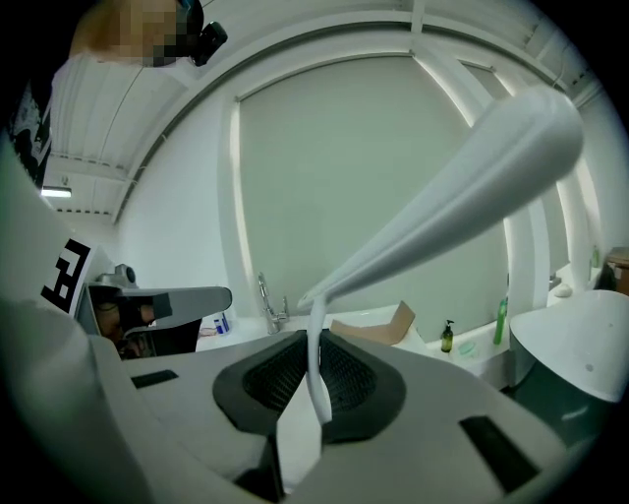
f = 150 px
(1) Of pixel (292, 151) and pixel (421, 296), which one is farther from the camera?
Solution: pixel (292, 151)
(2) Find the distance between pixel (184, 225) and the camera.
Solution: around 79 cm
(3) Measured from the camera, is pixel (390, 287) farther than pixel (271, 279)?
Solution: no
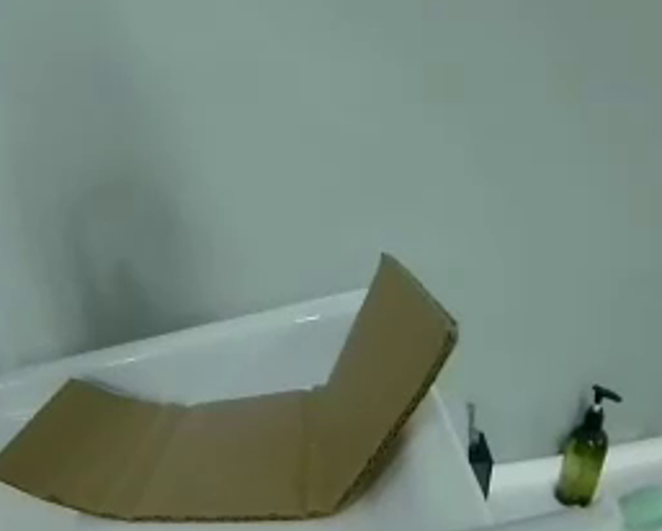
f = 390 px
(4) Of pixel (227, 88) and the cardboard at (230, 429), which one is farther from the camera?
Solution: pixel (227, 88)
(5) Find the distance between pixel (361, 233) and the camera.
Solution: around 47 cm
